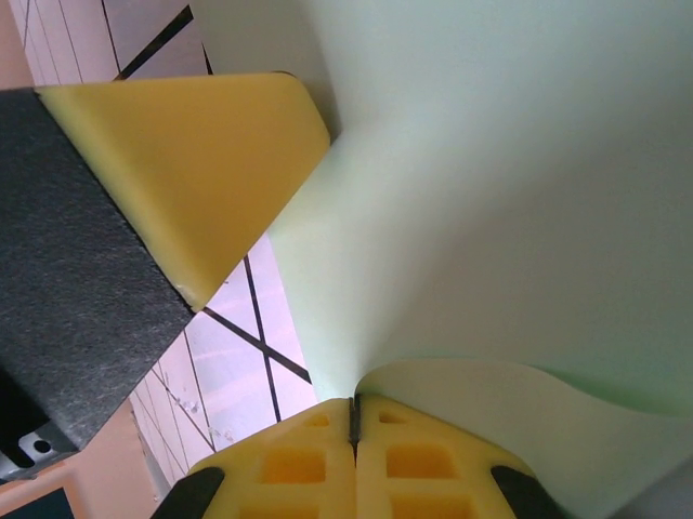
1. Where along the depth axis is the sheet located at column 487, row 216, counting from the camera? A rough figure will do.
6cm
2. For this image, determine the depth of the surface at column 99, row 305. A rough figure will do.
6cm
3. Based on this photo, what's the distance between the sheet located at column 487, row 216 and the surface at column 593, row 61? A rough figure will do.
2cm
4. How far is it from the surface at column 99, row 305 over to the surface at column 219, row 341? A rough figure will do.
12cm
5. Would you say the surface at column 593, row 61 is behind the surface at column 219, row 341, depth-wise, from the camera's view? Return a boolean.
false
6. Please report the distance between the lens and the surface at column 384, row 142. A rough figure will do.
7cm
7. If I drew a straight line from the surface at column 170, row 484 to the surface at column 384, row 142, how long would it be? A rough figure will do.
55cm
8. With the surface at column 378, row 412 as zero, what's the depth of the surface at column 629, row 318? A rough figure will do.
-3cm
